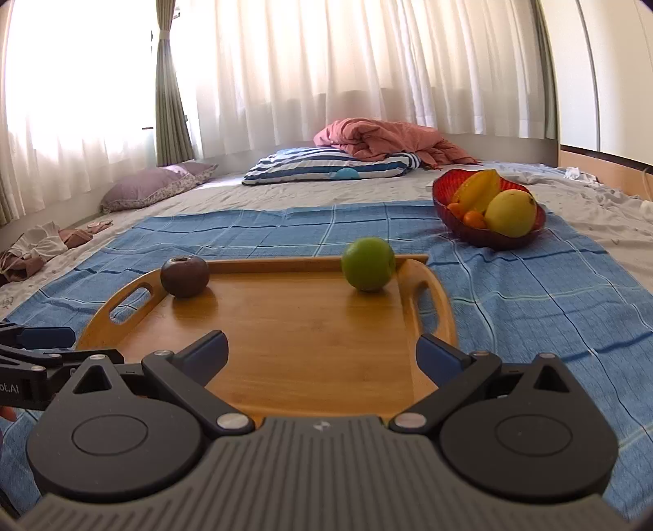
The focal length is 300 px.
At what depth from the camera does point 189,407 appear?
6.0cm

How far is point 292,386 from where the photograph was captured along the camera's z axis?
214 millimetres

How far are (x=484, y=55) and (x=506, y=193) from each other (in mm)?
1441

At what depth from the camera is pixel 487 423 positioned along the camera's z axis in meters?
0.051

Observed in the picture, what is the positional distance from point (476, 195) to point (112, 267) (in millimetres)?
684

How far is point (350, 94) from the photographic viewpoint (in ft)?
4.873

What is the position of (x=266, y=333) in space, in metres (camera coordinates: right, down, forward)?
(-0.053, 0.069, 0.277)

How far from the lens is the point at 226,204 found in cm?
91.2

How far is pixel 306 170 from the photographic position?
3.710 feet

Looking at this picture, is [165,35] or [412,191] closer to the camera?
[412,191]

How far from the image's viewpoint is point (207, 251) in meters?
0.509

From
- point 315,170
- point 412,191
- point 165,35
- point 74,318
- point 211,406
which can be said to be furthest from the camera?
point 165,35

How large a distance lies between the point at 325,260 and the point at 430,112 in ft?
4.611

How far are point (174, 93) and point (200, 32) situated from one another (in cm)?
43.0

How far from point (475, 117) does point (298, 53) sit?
3.370 ft

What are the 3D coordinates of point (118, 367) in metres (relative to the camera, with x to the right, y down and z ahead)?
(-0.064, 0.034, 0.075)

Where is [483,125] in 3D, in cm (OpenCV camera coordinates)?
(87.7, -73.4, 137.8)

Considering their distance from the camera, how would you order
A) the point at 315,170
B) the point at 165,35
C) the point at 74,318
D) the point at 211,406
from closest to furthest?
1. the point at 211,406
2. the point at 74,318
3. the point at 315,170
4. the point at 165,35

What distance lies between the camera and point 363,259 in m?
0.311

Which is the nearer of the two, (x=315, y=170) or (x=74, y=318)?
(x=74, y=318)

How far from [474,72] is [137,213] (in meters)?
1.787

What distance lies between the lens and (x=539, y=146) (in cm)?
134.5

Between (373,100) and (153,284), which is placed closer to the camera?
(153,284)
